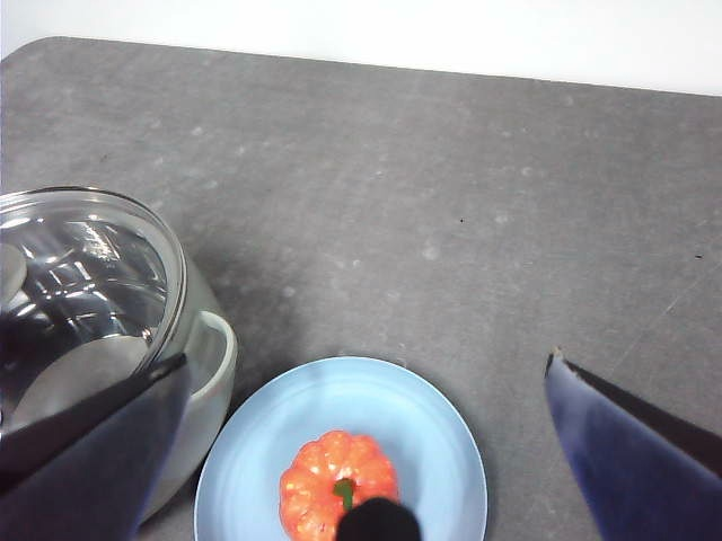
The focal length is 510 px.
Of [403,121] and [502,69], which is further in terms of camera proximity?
[502,69]

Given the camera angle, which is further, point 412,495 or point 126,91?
point 126,91

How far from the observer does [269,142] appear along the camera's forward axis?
64.3 centimetres

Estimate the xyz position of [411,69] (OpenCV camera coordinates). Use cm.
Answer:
(5.9, -28.8, 73.4)

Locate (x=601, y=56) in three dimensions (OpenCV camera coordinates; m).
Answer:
(0.298, -0.274, 0.658)

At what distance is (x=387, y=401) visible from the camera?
406 mm

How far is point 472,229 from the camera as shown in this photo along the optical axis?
0.53m

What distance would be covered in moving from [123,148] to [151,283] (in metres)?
0.32

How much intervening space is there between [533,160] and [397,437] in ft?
1.20

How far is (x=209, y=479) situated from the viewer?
0.36 meters

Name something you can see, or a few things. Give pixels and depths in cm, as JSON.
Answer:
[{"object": "pumpkin", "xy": [340, 484], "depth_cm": 31.5}, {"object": "plate", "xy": [434, 433], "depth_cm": 38.8}]

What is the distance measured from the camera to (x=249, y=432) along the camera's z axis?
0.39m

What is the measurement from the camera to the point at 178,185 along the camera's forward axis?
1.968 feet

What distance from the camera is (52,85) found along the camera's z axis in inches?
30.12

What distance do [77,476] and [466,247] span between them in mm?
457

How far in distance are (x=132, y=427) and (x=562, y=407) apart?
9.3 centimetres

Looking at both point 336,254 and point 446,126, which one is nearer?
point 336,254

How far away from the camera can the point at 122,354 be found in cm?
44.7
